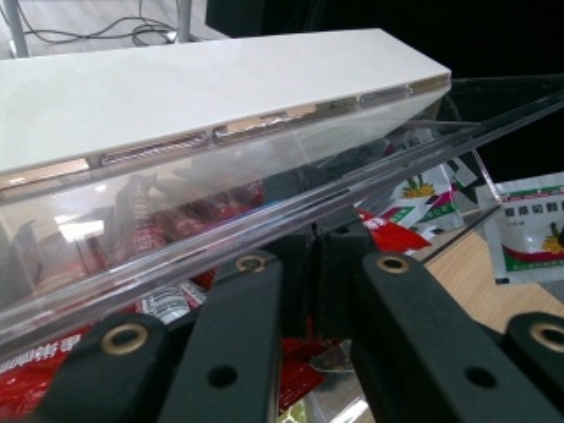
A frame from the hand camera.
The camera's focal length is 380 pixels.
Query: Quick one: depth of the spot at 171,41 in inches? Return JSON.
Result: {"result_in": 79.9}
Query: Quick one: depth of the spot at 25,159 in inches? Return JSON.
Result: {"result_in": 4.2}
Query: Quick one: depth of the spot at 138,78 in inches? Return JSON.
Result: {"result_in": 6.1}
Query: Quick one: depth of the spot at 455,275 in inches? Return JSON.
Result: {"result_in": 19.0}
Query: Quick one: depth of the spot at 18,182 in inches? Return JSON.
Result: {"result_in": 4.0}
